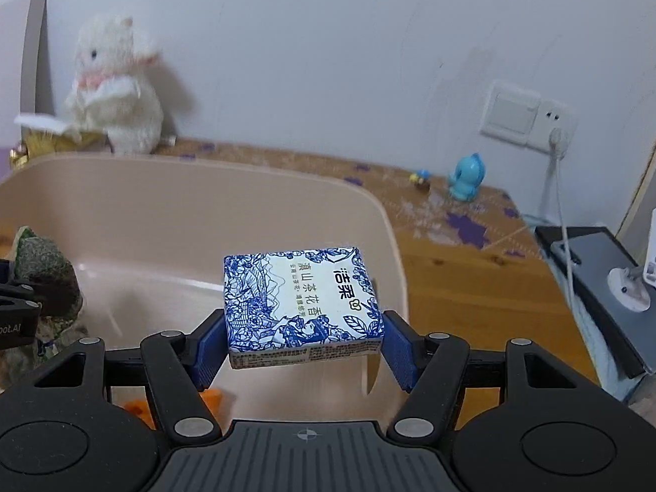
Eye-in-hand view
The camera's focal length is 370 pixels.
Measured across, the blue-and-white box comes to 0.06m.
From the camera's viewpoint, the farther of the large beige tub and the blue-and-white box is the large beige tub.
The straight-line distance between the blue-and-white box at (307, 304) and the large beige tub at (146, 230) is 0.21m.
